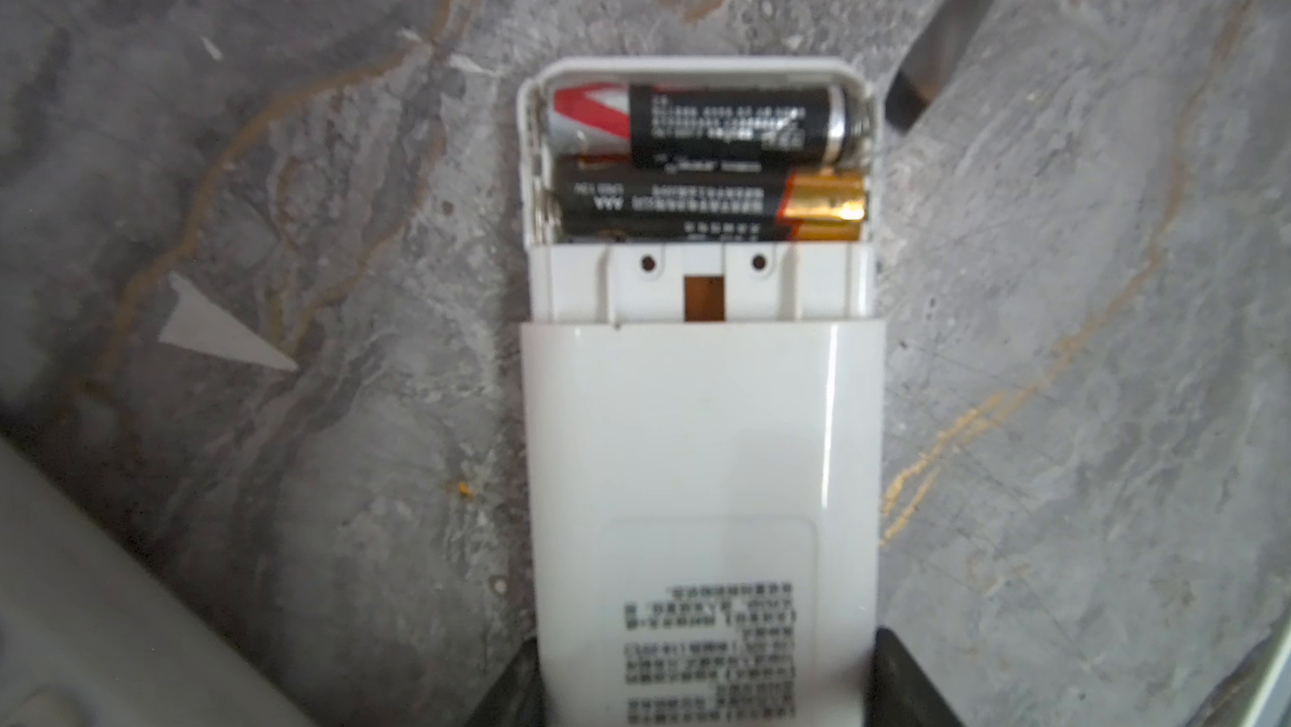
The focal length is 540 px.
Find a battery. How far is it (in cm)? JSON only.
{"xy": [692, 128], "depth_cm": 7.8}
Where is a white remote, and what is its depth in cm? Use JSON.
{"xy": [114, 717], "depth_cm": 6.7}
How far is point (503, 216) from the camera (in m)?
0.086
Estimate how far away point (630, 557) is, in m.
0.080
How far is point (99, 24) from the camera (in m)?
0.074
